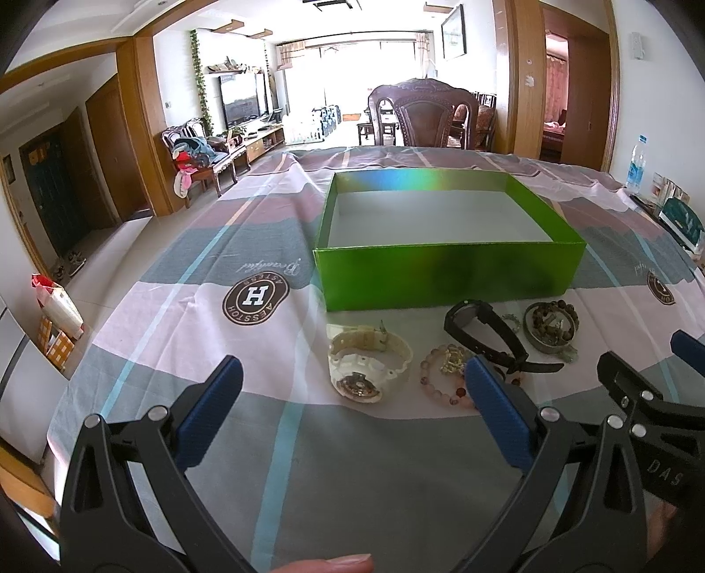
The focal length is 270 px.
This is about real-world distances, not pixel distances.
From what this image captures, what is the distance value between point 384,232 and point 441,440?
0.881 ft

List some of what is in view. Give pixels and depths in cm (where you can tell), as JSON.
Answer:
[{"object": "checked cloth", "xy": [176, 335], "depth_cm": 25.1}, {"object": "pink bead bracelet", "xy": [441, 379]}, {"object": "glossy green box", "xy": [450, 273], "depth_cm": 23.0}]

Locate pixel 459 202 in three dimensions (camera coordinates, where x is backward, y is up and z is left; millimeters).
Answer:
(-389, 119, -165)

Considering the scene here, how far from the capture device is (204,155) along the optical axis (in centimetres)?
239.8

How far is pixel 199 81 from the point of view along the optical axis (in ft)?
8.324

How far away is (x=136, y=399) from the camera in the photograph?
0.610ft

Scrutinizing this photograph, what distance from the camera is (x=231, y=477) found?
0.469 feet

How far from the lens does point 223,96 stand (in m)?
3.146

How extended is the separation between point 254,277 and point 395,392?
0.216m

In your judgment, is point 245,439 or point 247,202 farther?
point 247,202

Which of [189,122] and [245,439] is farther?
[189,122]

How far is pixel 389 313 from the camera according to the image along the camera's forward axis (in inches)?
10.16

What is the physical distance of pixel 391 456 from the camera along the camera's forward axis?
0.513 ft

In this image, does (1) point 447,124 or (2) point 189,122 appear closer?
(1) point 447,124

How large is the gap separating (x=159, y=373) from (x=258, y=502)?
0.166 metres

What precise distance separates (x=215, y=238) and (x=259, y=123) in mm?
4771

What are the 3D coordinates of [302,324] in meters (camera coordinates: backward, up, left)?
(-0.255, -0.043, 0.049)

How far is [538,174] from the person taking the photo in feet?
1.781
